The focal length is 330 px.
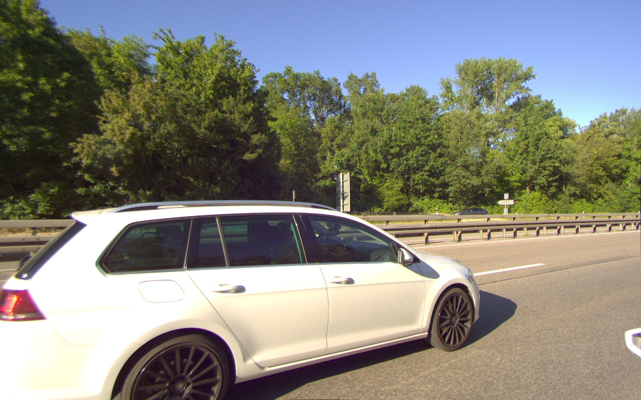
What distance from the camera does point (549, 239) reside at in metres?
12.8

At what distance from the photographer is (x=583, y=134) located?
2379 inches

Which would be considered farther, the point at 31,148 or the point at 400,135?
the point at 400,135

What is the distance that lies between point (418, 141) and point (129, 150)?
4179 centimetres

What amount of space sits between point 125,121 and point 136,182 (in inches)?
191

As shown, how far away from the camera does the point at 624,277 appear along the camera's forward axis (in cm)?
662

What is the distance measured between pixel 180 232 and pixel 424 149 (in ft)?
172

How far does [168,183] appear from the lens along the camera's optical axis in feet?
74.9

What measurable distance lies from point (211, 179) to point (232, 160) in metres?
3.89

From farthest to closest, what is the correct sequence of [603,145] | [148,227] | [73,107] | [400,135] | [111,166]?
[603,145], [400,135], [73,107], [111,166], [148,227]

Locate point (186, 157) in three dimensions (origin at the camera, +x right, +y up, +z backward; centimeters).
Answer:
(-1143, 360, -2746)

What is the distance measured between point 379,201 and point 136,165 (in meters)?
36.6

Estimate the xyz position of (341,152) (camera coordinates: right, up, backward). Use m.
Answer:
(3.09, 8.10, -55.43)

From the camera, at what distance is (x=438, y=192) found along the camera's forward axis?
5101cm

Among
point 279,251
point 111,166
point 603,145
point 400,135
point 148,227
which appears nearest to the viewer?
point 148,227

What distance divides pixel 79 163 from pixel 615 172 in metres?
94.5

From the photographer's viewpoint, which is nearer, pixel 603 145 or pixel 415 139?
pixel 415 139

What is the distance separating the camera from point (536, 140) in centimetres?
5365

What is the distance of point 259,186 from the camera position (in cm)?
2615

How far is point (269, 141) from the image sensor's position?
91.8 ft

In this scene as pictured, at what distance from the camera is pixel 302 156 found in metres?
66.3

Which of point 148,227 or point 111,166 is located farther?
point 111,166

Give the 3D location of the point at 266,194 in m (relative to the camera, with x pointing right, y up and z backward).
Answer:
(-4.75, 0.61, -27.47)
